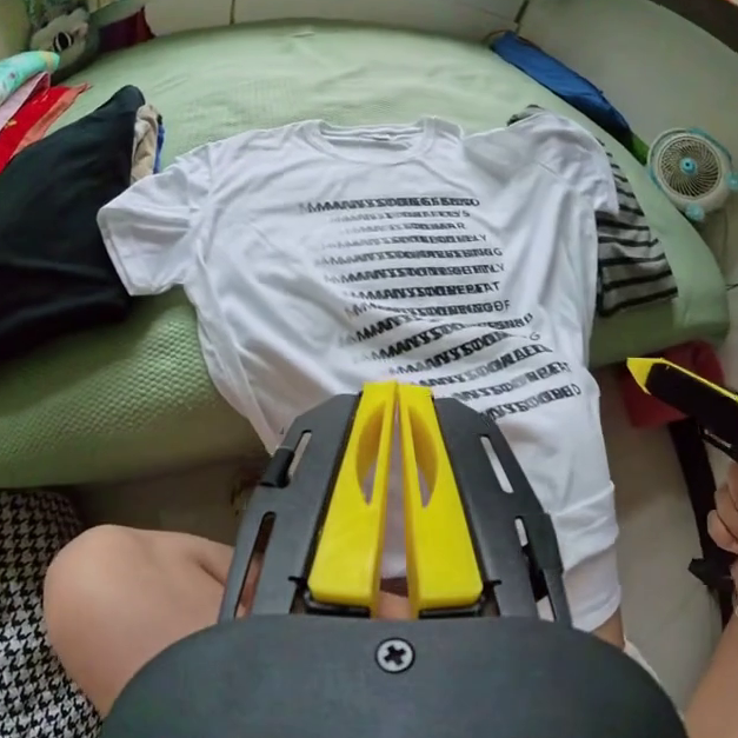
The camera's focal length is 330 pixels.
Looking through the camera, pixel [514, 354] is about 0.304 m away.
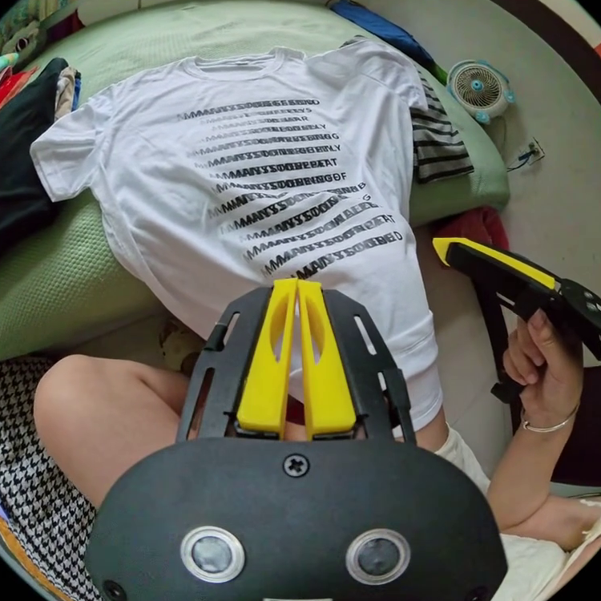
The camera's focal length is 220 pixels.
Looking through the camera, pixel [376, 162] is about 0.307 m away.
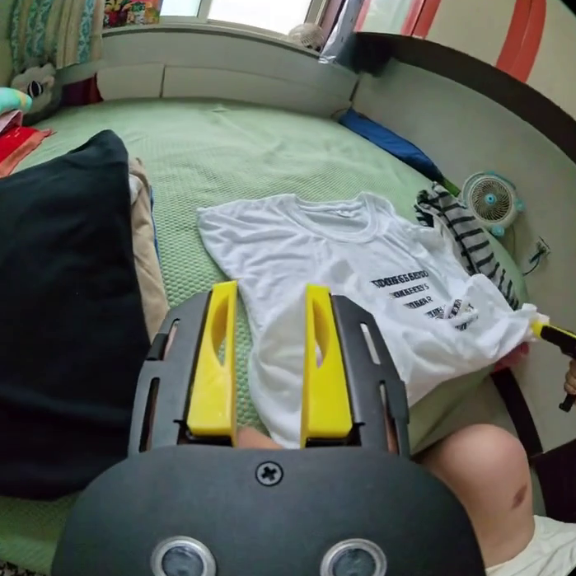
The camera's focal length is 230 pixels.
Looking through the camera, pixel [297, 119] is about 0.981 m away.
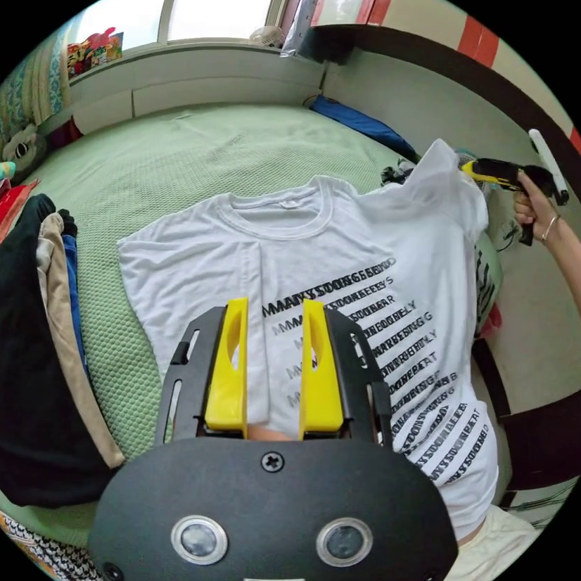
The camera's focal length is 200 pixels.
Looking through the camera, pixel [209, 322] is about 0.096 m away.
